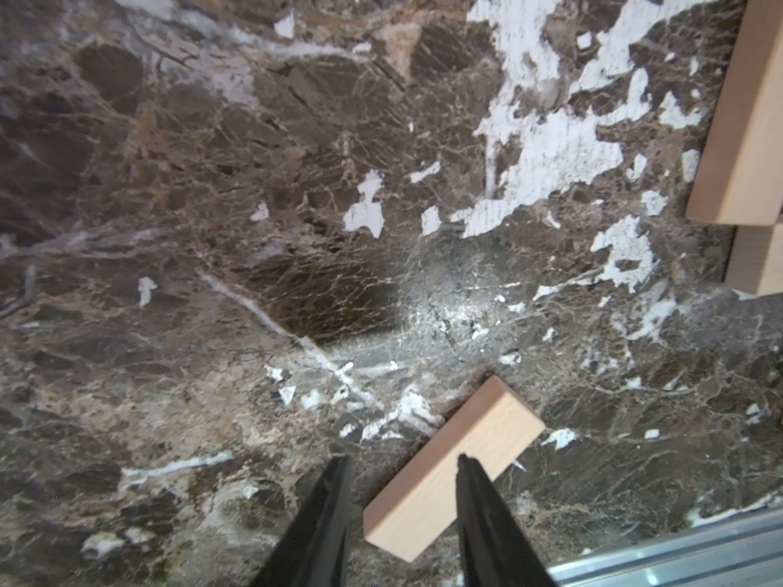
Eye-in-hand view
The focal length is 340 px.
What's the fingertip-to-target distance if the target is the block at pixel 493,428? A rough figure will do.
2 in
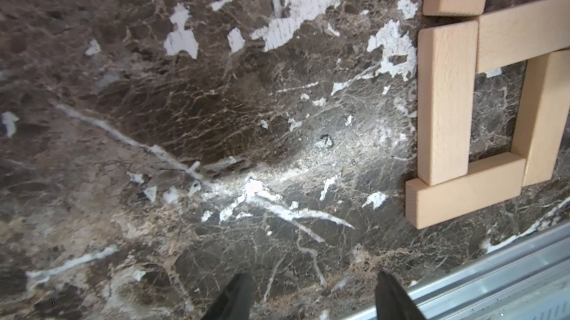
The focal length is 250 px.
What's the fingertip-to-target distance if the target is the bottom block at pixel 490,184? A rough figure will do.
6 in
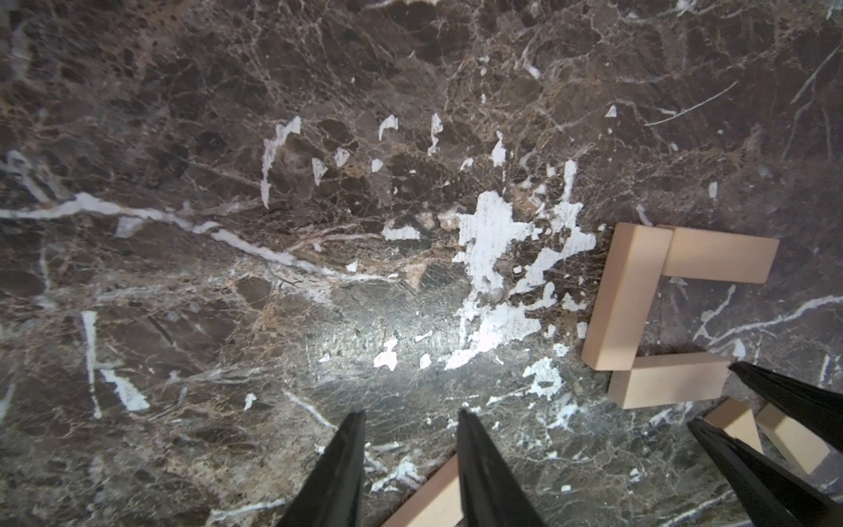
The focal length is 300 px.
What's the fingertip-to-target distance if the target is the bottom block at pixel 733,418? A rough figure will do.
12 in
